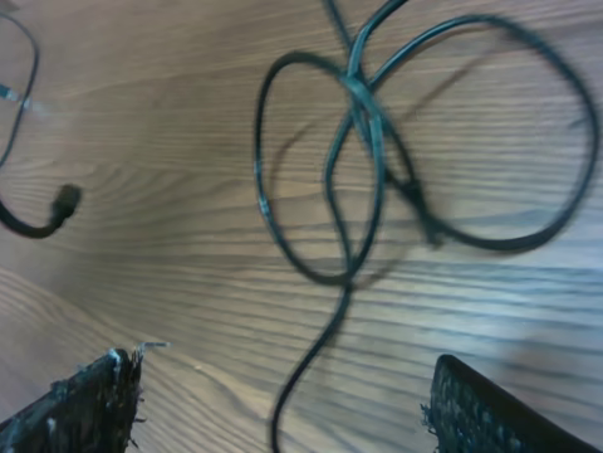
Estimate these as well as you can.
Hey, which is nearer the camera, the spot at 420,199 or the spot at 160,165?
spot at 420,199
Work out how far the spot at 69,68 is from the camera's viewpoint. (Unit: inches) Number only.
18.9
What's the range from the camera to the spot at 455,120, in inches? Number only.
8.4
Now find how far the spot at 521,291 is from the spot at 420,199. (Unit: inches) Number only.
2.5
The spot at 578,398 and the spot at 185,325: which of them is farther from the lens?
spot at 185,325
